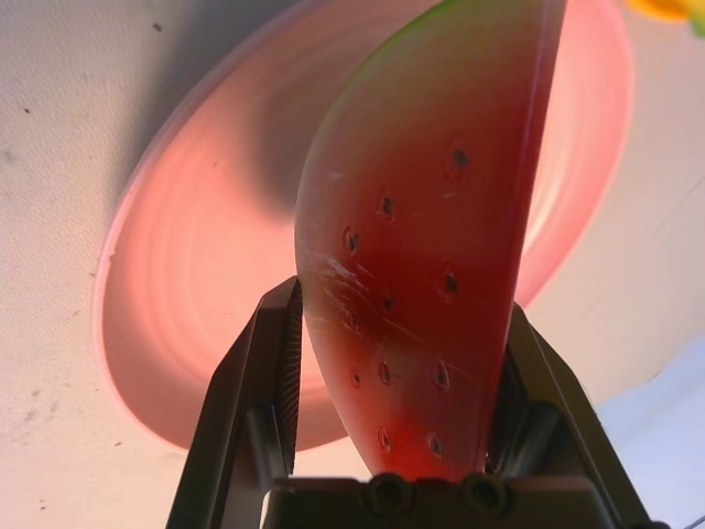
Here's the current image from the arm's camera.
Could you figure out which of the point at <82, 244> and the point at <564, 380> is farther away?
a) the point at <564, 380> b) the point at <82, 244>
b
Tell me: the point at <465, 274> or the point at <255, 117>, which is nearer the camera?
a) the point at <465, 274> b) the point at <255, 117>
a
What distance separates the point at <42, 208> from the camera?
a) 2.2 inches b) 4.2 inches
b
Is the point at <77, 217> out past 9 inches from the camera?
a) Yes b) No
b
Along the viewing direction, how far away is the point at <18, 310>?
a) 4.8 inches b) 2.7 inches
a
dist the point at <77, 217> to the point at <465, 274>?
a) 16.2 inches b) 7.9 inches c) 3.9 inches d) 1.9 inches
c
